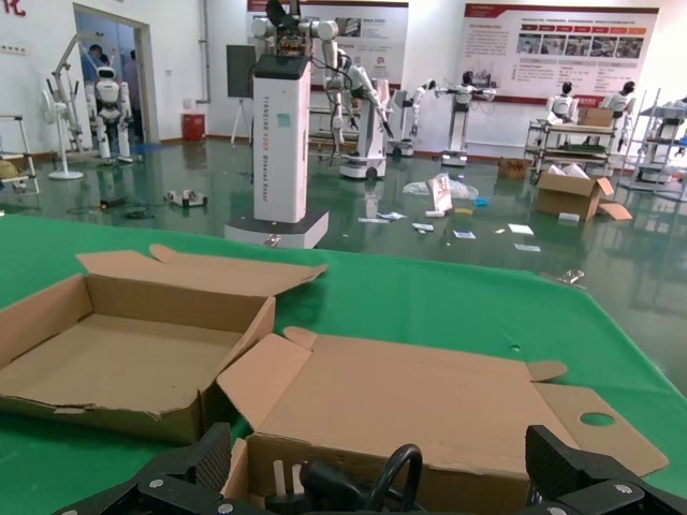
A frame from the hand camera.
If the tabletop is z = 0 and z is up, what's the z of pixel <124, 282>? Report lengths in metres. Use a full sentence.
Relative to the tabletop, the height of pixel <124, 282> is 0.042 m.
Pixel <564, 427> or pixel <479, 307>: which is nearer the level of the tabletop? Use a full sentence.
The one that's lower is pixel <479, 307>.
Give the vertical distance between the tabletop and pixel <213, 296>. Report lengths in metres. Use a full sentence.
Measured up from the tabletop, pixel <213, 296> is at 0.039 m.
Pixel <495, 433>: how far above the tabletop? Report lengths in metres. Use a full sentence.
Pixel <495, 433> is 0.038 m above the tabletop.
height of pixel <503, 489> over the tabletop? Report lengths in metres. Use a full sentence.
Relative to the tabletop, the height of pixel <503, 489> is 0.040 m.
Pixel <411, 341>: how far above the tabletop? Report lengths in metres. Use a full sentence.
Pixel <411, 341> is 0.000 m above the tabletop.
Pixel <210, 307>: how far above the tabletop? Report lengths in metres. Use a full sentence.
Pixel <210, 307> is 0.025 m above the tabletop.
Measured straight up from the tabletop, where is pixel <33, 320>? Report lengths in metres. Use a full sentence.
Pixel <33, 320> is 0.027 m above the tabletop.
